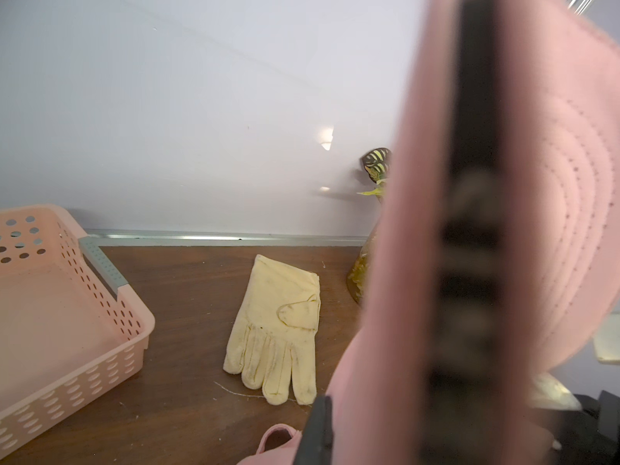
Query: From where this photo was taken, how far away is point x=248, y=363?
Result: 35.1 centimetres.
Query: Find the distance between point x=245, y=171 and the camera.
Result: 47.0 centimetres.
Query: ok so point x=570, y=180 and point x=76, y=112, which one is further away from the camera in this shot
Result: Point x=76, y=112.
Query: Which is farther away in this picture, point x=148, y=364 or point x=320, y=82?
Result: Point x=320, y=82.
